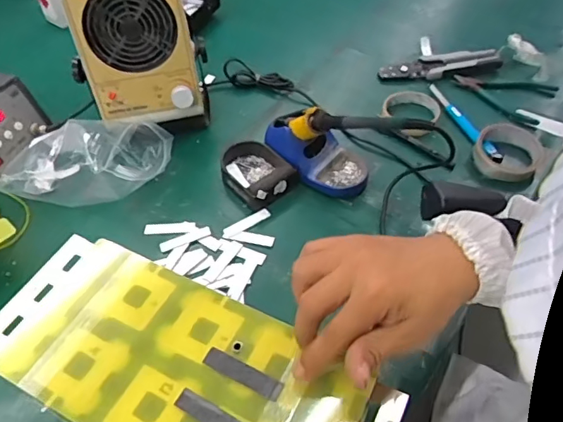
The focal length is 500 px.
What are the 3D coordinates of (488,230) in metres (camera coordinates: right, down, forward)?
(0.152, 0.015, 0.371)

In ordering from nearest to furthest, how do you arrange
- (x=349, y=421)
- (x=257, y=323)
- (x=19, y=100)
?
(x=349, y=421), (x=257, y=323), (x=19, y=100)

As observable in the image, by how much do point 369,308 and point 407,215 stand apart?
1.034 feet

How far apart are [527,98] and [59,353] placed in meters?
0.728

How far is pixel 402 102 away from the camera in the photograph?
2.534ft

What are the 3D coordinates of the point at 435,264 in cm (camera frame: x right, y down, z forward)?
(10.9, 3.8, 35.9)

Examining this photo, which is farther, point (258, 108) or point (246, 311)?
point (258, 108)

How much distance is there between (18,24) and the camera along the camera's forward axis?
0.984 meters

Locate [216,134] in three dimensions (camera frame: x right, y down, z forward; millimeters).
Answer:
(-96, -113, 745)

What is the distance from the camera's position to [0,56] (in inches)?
37.38

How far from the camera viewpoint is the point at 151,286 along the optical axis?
16.99 inches

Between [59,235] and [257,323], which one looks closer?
[257,323]

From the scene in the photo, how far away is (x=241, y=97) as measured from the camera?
800mm

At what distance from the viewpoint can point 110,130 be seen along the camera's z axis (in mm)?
692

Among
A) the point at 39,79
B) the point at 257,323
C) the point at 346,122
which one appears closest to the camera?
the point at 257,323

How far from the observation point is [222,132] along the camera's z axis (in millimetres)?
747

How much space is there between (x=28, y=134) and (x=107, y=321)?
0.431 meters

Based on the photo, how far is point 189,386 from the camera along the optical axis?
37.4 cm

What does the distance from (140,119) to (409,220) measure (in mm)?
382

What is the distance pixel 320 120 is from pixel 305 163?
6.5 centimetres

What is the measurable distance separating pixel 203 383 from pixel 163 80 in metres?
0.431

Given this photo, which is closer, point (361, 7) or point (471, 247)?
point (471, 247)

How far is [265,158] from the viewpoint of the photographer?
2.306 feet
